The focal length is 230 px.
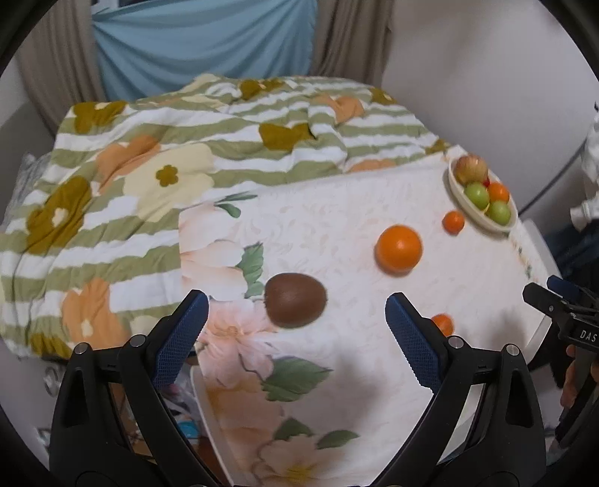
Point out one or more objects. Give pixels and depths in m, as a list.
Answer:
- striped floral quilt (169, 157): 0.560 m
- brown kiwi (295, 304): 0.206 m

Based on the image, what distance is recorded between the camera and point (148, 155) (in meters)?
0.58

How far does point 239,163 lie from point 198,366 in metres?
0.55

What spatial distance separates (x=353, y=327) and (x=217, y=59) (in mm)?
1454

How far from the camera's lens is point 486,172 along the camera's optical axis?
0.34 m

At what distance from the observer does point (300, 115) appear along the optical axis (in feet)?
2.55

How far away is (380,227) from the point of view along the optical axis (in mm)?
309

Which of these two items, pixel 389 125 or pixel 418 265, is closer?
pixel 418 265

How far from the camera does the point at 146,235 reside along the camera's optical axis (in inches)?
18.85

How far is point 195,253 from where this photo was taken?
26.2cm

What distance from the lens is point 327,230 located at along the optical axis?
29.9 cm

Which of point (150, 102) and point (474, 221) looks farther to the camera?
point (150, 102)

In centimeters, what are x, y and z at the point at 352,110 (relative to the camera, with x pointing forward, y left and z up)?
(85.2, -22.3, 49.2)

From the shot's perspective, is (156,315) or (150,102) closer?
(156,315)

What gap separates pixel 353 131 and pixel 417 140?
280 millimetres

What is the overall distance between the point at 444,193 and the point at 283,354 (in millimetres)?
386

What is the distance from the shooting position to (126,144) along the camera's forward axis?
0.55 metres

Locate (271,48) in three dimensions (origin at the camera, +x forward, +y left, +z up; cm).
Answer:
(108.0, 16.7, 110.1)
